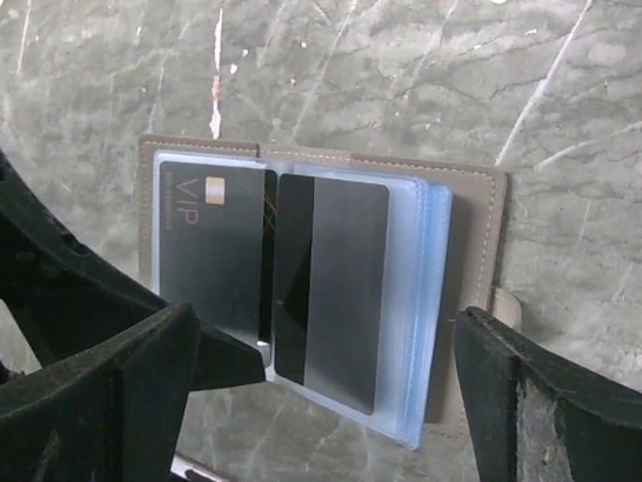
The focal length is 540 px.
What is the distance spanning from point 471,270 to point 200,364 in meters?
0.104

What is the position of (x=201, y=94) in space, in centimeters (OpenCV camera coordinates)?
(-5.3, -6.5, 24.4)

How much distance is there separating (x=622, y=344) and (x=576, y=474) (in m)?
0.117

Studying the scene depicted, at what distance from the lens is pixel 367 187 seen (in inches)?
7.66

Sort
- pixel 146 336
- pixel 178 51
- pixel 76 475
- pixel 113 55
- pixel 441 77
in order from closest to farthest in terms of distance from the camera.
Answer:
pixel 76 475, pixel 146 336, pixel 441 77, pixel 178 51, pixel 113 55

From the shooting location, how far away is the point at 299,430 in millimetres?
242

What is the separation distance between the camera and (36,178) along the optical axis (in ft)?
1.025

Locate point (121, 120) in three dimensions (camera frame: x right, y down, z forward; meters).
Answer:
(-0.097, -0.059, 0.271)

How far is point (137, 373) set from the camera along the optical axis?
4.24 inches

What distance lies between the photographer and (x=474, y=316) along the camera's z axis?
132mm

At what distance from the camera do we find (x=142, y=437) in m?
0.111

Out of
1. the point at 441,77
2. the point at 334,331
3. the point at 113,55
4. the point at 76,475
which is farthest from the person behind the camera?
the point at 113,55

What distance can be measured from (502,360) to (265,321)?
13.8 cm

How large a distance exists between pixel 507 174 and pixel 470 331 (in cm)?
7.3

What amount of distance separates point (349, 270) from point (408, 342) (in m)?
0.034

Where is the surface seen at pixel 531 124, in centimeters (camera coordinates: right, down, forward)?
(6.9, -3.8, 17.5)

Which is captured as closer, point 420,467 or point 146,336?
point 146,336

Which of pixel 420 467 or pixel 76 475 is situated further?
pixel 420 467

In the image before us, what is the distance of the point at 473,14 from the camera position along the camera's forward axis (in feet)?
0.591

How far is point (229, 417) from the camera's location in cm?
26.3

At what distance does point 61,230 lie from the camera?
0.179 metres

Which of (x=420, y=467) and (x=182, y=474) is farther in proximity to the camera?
(x=182, y=474)

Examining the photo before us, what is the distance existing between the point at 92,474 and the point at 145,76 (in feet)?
0.691
